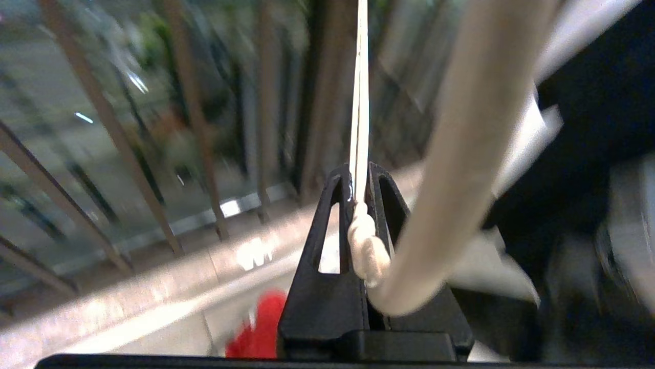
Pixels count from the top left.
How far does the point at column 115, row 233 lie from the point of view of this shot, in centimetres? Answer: 83.0 centimetres, roughly.
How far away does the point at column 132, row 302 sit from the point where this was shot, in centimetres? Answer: The point at column 132, row 302 sits about 90.9 centimetres away.
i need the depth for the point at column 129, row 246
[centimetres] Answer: About 89.6 centimetres from the camera.
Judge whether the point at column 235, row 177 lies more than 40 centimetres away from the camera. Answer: yep
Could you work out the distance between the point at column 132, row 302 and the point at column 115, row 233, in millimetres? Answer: My estimate is 214 millimetres.
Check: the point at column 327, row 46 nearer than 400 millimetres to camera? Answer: nope
